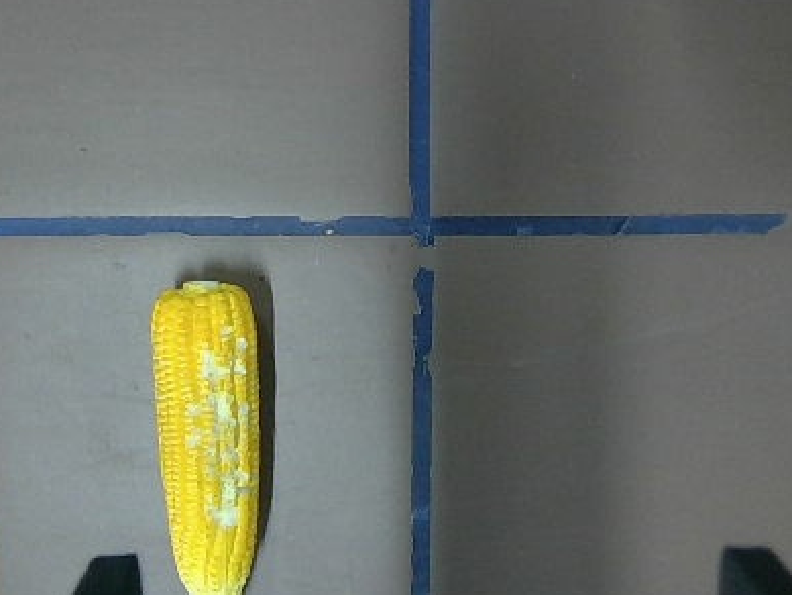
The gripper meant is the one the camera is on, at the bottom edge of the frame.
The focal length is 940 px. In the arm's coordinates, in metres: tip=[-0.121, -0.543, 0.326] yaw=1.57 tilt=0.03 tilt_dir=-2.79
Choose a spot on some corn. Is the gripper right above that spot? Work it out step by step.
Corn: at (202, 329)
Where the gripper would land: (386, 293)
Gap right in the picture ≈ -0.089 m
Gap up in the picture ≈ -0.009 m
Picture right, in the arm's axes = (cos(yaw), sin(yaw)) = (cos(1.57), sin(1.57)) = (0.001, 1.000)
Picture up, in the arm's axes = (-sin(yaw), cos(yaw)) = (-1.000, 0.001)
Move = gap right × picture right + gap up × picture up = -0.089 × (0.001, 1.000) + (-0.009) × (-1.000, 0.001) = (0.009, -0.089) m
Goal = tip + move = (-0.121, -0.543) + (0.009, -0.089) = (-0.112, -0.632) m
Length of the move = √(0.009² + (-0.089)²) = 0.089 m
Lined up (within 0.02 m)? 0.089 ≥ 0.02, so no
